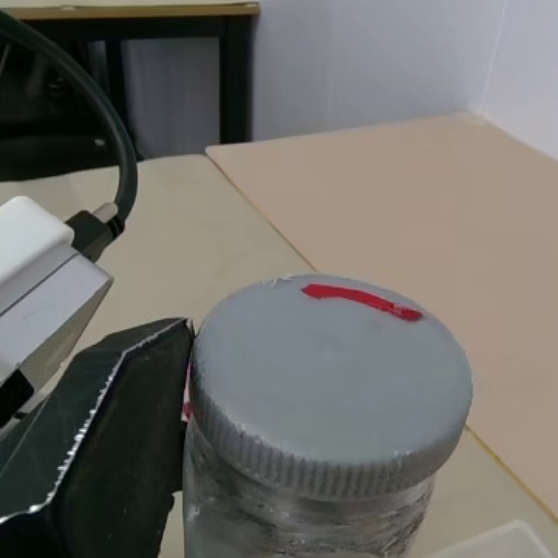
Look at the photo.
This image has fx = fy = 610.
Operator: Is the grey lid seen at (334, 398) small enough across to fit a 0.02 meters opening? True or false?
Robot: False.
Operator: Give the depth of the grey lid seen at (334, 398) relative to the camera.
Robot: 82 millimeters.
